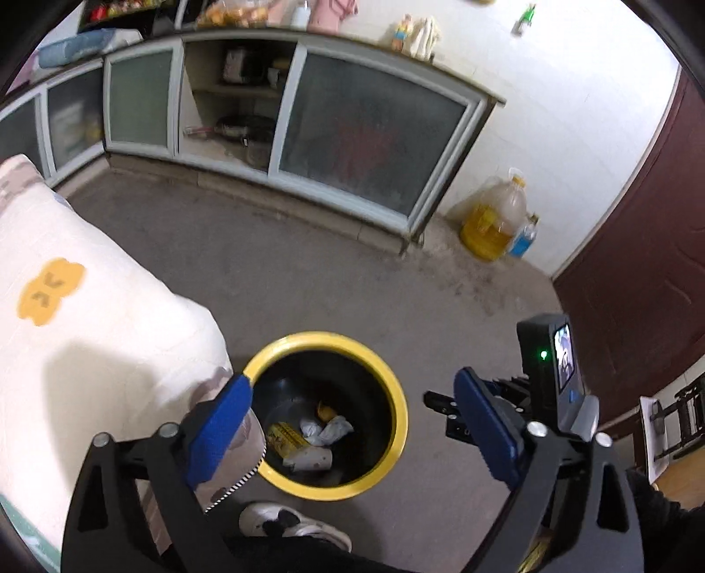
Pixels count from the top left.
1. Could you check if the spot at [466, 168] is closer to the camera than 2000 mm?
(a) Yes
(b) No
(a) Yes
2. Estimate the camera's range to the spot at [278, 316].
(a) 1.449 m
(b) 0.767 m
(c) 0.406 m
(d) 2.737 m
(b) 0.767 m
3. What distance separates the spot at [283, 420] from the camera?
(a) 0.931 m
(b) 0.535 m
(b) 0.535 m
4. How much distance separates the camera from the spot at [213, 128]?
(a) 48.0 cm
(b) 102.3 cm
(b) 102.3 cm
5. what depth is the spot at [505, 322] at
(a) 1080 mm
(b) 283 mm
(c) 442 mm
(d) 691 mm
(a) 1080 mm
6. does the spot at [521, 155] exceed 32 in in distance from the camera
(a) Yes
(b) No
(a) Yes
